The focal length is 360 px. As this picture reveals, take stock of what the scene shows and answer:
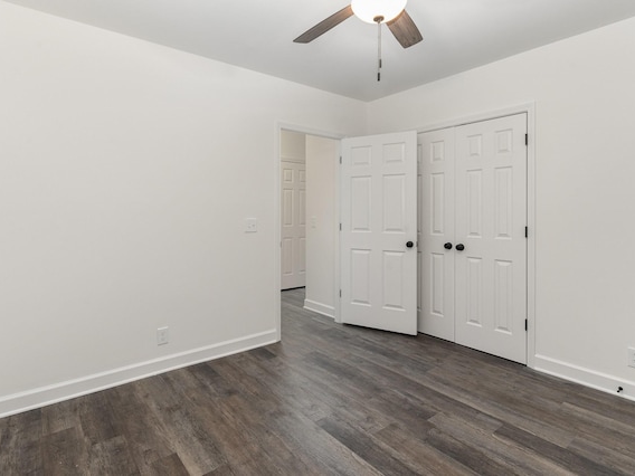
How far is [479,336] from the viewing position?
3.26 metres

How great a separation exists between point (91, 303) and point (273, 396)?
1.44 m

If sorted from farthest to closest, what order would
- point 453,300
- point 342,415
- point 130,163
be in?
1. point 453,300
2. point 130,163
3. point 342,415

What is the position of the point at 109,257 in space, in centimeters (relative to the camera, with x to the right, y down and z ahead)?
(-151, 14, 255)

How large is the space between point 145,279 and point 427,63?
2.94m

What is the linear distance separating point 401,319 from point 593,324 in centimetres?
155

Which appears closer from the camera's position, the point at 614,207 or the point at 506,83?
the point at 614,207

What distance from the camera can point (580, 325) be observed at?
106 inches

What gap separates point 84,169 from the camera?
2.44 metres

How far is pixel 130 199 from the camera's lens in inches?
103

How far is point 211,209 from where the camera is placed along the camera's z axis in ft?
9.92

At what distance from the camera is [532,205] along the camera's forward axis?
2890 mm

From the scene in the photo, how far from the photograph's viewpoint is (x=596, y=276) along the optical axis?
2597mm

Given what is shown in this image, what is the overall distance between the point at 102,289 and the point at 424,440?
232 centimetres

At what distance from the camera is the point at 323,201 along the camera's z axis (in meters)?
4.30

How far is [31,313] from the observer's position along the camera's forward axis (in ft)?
7.48

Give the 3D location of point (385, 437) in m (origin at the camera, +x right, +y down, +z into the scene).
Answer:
(0.37, 1.11, 1.99)

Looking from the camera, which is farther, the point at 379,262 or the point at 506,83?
the point at 379,262

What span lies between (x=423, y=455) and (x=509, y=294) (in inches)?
68.9

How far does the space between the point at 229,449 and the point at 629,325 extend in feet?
8.87

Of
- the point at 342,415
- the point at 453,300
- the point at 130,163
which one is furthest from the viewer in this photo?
the point at 453,300

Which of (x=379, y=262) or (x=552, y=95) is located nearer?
(x=552, y=95)

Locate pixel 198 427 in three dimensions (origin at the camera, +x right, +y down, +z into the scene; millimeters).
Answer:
(-698, 1109, 2072)
